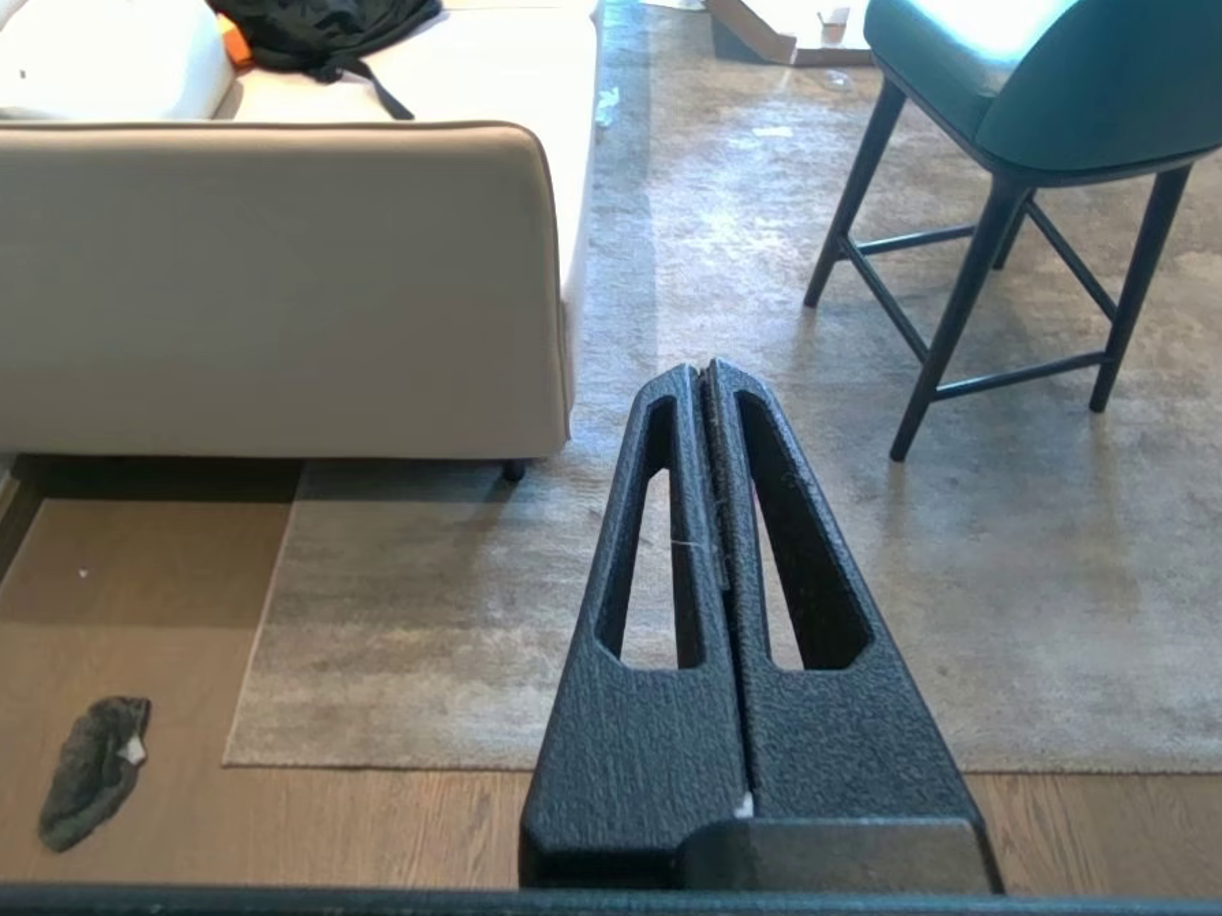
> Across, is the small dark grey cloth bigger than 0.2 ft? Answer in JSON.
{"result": true}
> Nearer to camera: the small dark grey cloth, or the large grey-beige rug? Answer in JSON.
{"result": "small dark grey cloth"}
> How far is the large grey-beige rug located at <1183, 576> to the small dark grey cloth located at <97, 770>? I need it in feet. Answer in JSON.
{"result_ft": 5.0}
